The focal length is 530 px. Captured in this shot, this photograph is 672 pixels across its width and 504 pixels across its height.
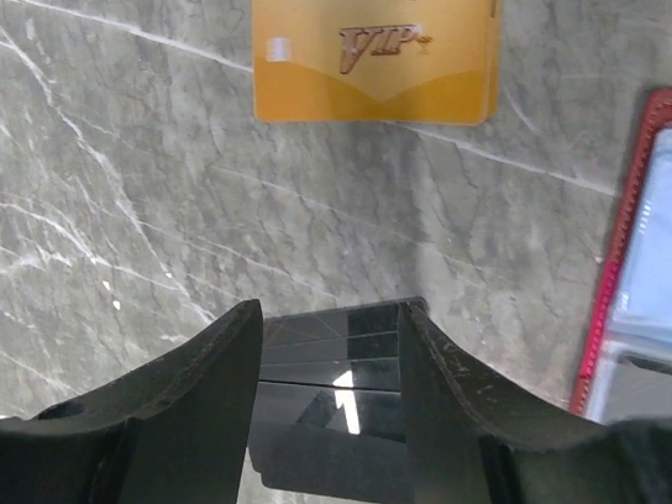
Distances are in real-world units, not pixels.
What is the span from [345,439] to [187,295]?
0.096m

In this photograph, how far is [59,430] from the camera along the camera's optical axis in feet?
0.208

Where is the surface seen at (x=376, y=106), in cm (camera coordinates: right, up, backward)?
(1.5, 5.2, -19.2)

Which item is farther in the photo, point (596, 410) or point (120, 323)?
point (120, 323)

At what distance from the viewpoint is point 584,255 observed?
0.616 feet

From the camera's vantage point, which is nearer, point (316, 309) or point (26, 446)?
point (26, 446)

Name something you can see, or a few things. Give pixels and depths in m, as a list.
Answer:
- gold card (376, 56): 0.188 m
- glossy black card (330, 378): 0.229 m

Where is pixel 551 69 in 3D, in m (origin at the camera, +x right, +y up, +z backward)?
(0.074, 0.062, -0.179)

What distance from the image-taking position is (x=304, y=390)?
0.234 m

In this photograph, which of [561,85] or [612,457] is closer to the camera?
[612,457]

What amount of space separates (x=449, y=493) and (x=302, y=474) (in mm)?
185

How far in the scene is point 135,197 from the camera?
245mm

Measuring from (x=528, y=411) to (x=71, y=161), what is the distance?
0.242 metres

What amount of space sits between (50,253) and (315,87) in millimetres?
165

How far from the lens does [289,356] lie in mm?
234

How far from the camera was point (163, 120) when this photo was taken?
0.232m

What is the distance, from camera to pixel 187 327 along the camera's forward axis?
251 mm

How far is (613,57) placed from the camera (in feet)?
0.566
